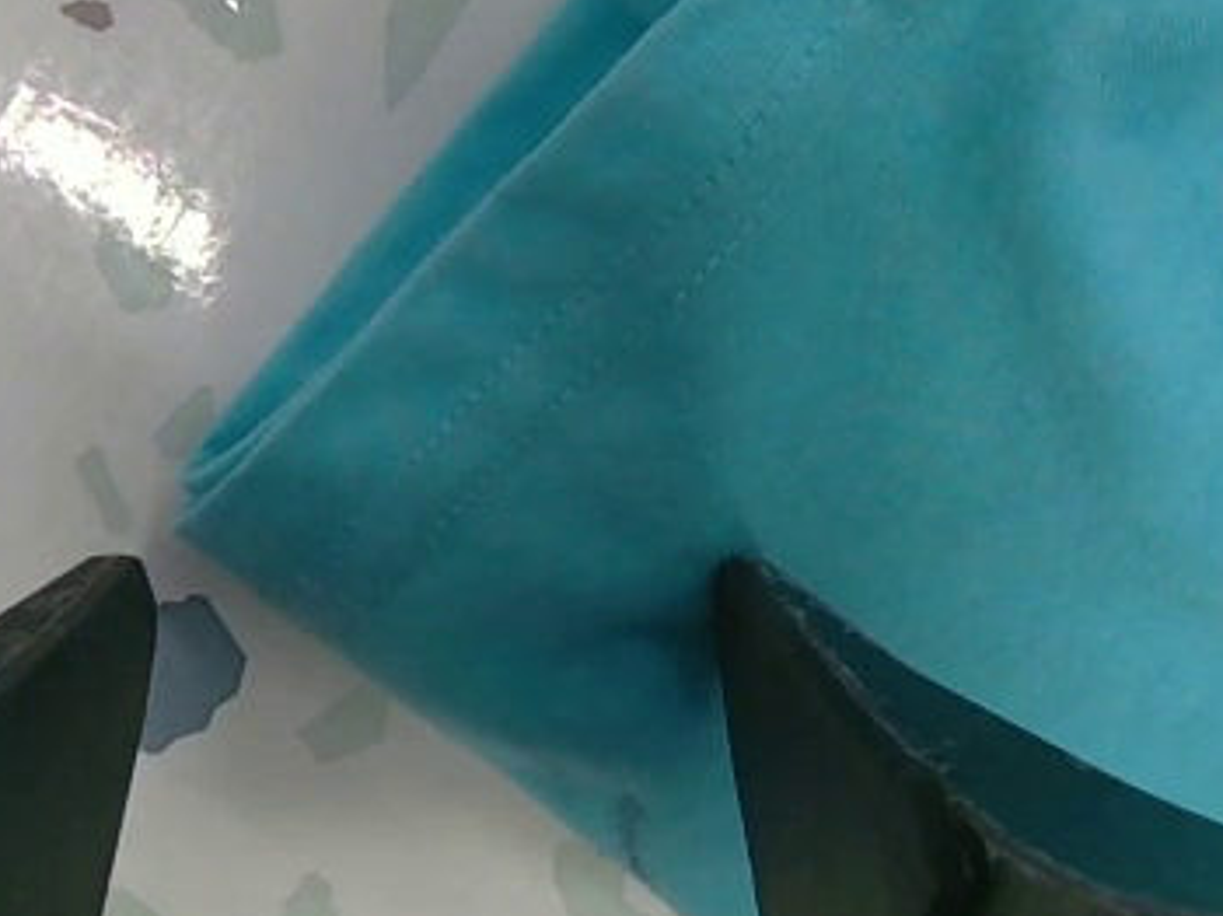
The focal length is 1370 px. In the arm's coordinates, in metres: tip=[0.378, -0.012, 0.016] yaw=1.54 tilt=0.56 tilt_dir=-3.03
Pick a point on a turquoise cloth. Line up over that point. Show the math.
Turquoise cloth: pixel (1022, 211)
Going straight down, the gripper lands at: (431, 582)
Gap right in the image: about 0.059 m
Gap up in the image: about 0.042 m
Image right, in the arm's axes = (cos(yaw), sin(yaw)) = (cos(1.54), sin(1.54)) = (0.031, 1.000)
Image up, in the arm's axes = (-sin(yaw), cos(yaw)) = (-1.000, 0.031)
Move = gap right * image right + gap up * image up = 0.059 * (0.031, 1.000) + 0.042 * (-1.000, 0.031) = (-0.040, 0.060) m
New position = tip + move = (0.378, -0.012) + (-0.040, 0.060) = (0.338, 0.048) m
Length of the move = sqrt((-0.040)^2 + 0.060^2) = 0.072 m
Already lined up (within 0.02 m)? 0.072 >= 0.02, so no
